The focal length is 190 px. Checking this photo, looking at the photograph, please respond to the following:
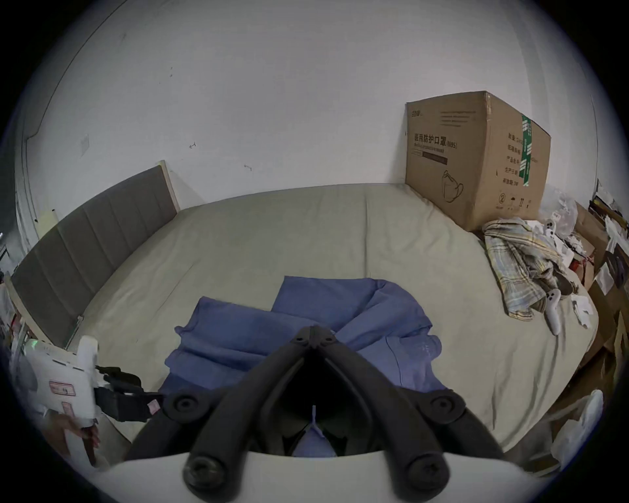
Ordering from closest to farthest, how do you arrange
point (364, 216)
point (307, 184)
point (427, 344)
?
point (427, 344) → point (364, 216) → point (307, 184)

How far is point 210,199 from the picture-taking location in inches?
41.70

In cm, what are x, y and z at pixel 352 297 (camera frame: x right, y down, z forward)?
(7.5, 8.9, 35.0)

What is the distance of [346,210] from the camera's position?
69.9 cm

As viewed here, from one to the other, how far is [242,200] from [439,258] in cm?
94.8

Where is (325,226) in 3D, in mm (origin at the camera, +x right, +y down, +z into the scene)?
(36, -82, 600)

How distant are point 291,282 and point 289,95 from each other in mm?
940

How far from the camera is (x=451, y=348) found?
0.229m

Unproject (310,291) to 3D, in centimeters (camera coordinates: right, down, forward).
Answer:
(-0.8, 8.1, 37.4)

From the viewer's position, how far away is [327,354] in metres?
0.078

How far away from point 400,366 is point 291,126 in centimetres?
106.3

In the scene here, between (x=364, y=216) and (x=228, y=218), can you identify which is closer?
(x=364, y=216)

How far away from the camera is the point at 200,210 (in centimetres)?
93.7

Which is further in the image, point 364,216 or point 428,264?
point 364,216

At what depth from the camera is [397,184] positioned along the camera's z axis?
0.965m

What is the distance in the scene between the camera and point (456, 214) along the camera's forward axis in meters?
0.575

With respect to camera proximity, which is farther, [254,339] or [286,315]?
[286,315]

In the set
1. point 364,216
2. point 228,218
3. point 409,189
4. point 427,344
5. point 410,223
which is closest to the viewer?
point 427,344

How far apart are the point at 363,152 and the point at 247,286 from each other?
91.8cm

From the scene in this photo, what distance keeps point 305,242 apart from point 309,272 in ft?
0.430

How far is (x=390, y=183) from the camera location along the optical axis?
0.991m

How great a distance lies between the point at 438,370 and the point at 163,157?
1.575m

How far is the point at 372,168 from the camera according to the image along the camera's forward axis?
969 millimetres
